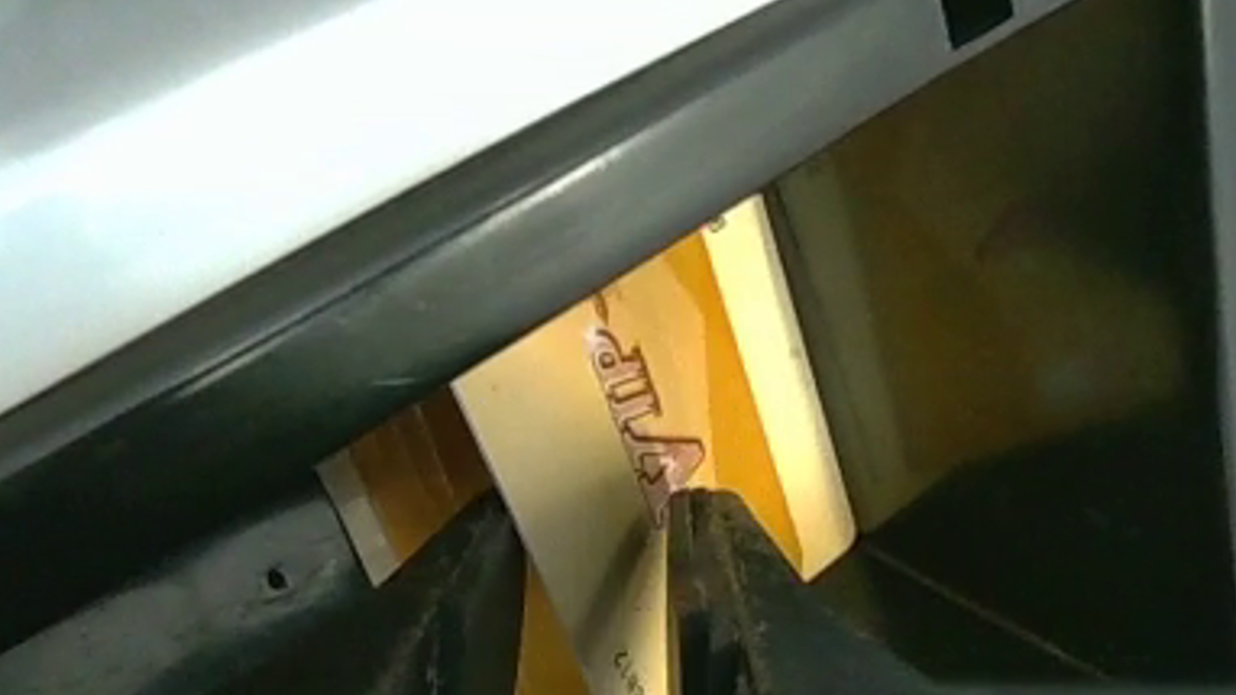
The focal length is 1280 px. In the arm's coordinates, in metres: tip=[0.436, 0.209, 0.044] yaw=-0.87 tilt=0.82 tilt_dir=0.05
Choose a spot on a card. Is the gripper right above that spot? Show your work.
Card: pixel (664, 386)
Where the gripper would land: (593, 507)
Error right in the picture ≈ 0.011 m
Error up in the picture ≈ 0.013 m
Picture right, in the arm's axes = (cos(yaw), sin(yaw)) = (cos(-0.87), sin(-0.87)) = (0.645, -0.764)
Picture up, in the arm's axes = (-sin(yaw), cos(yaw)) = (0.764, 0.645)
Move = error right × picture right + error up × picture up = 0.011 × (0.645, -0.764) + 0.013 × (0.764, 0.645) = (0.017, 0.000) m
New position = tip + move = (0.436, 0.209) + (0.017, 0.000) = (0.453, 0.209) m
Length of the move = √(0.017² + 0.000²) = 0.017 m
Lined up (within 0.02 m)? 0.017 < 0.02, so yes
